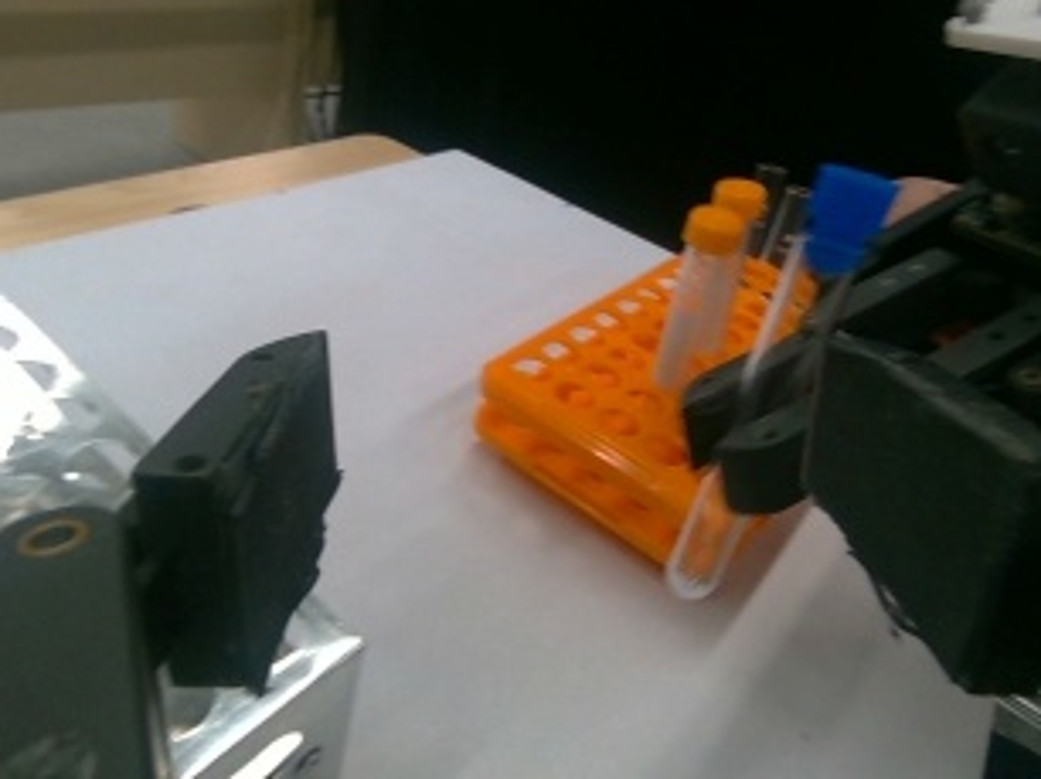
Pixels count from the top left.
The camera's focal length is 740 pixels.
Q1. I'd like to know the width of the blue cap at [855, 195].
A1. 1.3 cm.

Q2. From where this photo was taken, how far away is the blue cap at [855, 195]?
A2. 15.0 cm.

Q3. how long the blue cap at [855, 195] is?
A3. 2.2 cm.

